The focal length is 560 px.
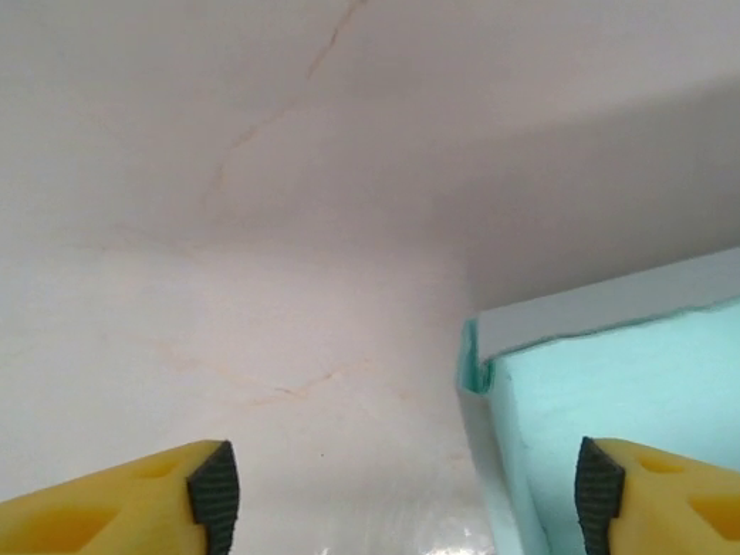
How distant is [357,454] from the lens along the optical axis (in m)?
0.163

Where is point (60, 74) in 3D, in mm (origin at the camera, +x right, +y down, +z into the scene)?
(-92, -61, 168)

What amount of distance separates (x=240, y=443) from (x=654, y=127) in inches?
5.73

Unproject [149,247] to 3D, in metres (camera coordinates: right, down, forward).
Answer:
(-0.065, -0.009, 0.169)

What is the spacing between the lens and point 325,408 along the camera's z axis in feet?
0.537

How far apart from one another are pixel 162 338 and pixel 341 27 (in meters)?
0.104

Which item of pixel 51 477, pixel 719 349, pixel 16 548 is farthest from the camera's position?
pixel 51 477

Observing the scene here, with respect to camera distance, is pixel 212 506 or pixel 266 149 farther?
pixel 266 149

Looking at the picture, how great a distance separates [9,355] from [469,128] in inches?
6.27

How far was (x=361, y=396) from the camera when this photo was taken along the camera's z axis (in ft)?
0.529

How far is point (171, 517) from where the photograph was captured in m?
0.073

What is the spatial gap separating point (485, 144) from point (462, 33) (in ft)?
0.098

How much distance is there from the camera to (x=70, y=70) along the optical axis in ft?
0.550

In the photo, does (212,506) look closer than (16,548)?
No

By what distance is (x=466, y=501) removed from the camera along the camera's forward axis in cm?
15.8

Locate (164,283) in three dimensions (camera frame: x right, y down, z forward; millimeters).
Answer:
(-61, 2, 169)

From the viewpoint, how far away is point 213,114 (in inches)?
6.31

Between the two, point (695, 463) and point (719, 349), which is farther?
point (719, 349)

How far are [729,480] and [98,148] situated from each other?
0.570 feet

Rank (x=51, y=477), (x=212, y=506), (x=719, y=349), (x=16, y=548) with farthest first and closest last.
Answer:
(x=51, y=477) → (x=719, y=349) → (x=212, y=506) → (x=16, y=548)

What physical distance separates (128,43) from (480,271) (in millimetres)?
121

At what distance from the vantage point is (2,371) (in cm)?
18.4

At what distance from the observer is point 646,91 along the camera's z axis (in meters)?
0.137
